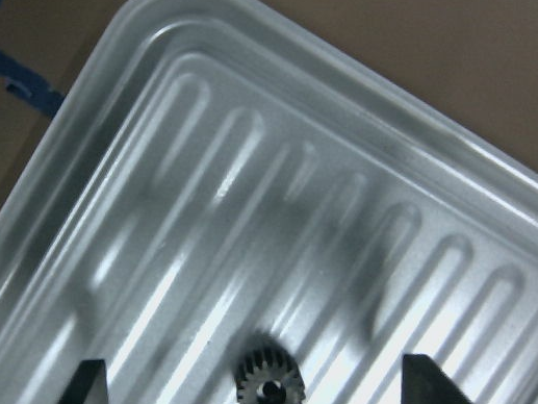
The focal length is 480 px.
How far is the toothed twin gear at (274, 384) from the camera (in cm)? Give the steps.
Physical span ≈ 2.1 cm
Edge pixels: (237, 398), (300, 375)
Span in the image = √((300 − 237)² + (398 − 375)²) = 67 px
Depth = focal length × physical span ÷ span in the image = 480 × 2.1 ÷ 67 = 15.0 cm
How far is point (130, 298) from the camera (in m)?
0.158
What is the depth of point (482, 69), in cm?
15.4
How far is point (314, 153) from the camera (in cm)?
15.5
